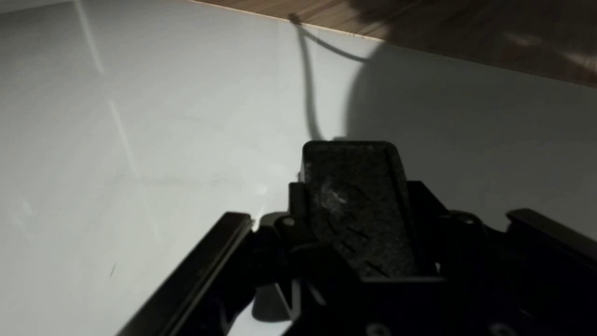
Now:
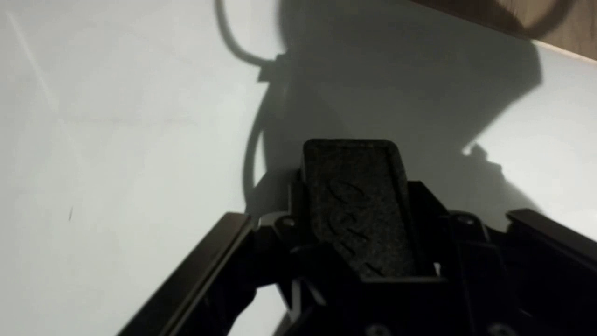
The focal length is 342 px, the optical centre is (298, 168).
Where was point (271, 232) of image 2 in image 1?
on the gripper
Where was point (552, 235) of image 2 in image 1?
on the gripper
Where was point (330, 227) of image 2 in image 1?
moved
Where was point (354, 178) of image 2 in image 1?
moved
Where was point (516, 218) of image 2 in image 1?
on the gripper
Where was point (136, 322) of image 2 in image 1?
on the gripper
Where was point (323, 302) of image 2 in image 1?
on the gripper
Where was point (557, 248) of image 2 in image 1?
on the gripper
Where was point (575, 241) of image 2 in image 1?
on the gripper
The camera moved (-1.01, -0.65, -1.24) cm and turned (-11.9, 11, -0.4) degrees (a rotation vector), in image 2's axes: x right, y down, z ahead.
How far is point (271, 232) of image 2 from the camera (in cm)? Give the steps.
Match in image 1: it moves with the camera, so can't triangulate
Estimated depth ≈ 12.4 cm
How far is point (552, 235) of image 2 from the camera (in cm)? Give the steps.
Match in image 1: it moves with the camera, so can't triangulate
Estimated depth ≈ 11.4 cm
